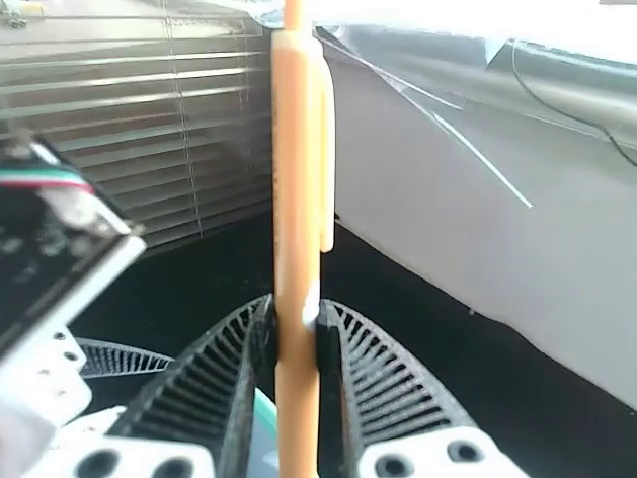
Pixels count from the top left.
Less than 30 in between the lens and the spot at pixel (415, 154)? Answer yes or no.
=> Yes.
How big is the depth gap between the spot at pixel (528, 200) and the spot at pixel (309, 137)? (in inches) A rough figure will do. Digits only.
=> 15
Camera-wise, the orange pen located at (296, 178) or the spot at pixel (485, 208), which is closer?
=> orange pen located at (296, 178)
